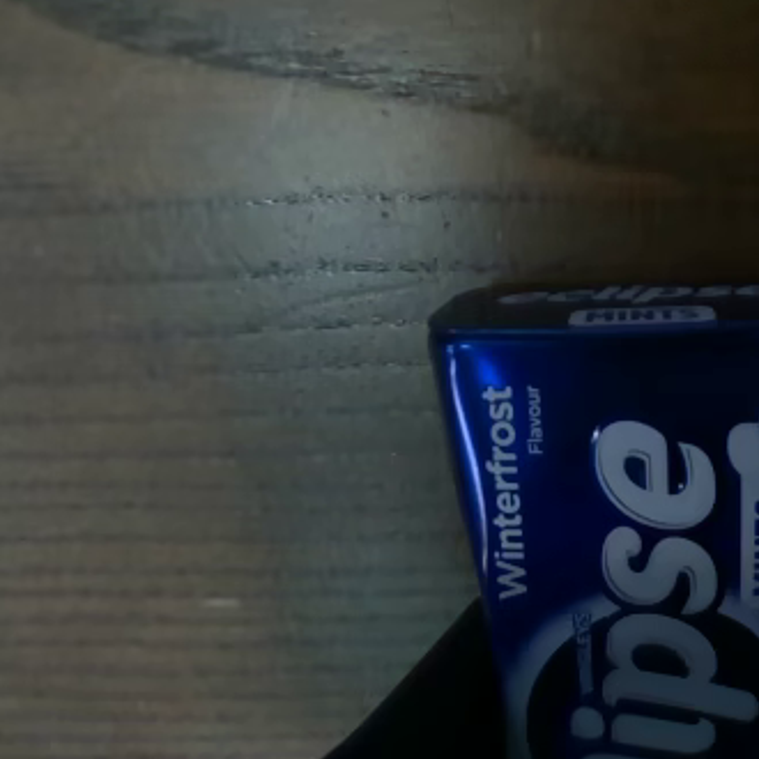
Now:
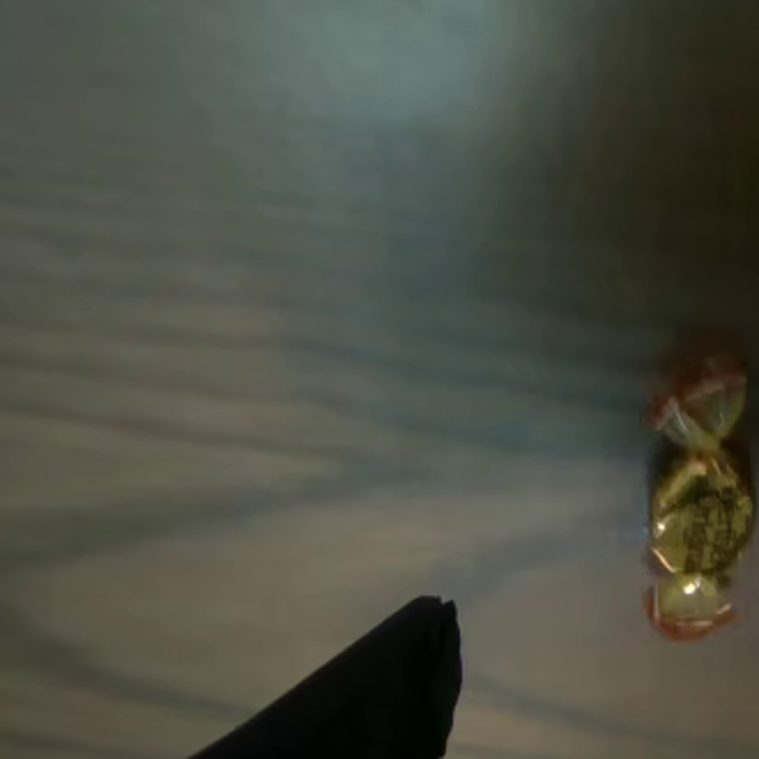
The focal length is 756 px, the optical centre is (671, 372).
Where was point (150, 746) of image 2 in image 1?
out of view
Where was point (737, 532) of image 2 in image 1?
out of view
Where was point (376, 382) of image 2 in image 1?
out of view
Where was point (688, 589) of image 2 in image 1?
out of view
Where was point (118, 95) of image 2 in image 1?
out of view
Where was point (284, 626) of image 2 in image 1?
out of view
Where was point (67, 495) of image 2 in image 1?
out of view
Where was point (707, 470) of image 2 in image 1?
out of view
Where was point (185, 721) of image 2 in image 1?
out of view
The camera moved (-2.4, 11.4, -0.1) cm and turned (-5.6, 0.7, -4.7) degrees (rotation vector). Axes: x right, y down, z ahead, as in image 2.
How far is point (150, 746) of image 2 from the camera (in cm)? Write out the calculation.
In image 1: out of view, so can't triangulate
Depth by eye ≈ 17.0 cm
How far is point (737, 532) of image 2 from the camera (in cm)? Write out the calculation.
In image 1: out of view, so can't triangulate
Depth by eye ≈ 13.8 cm
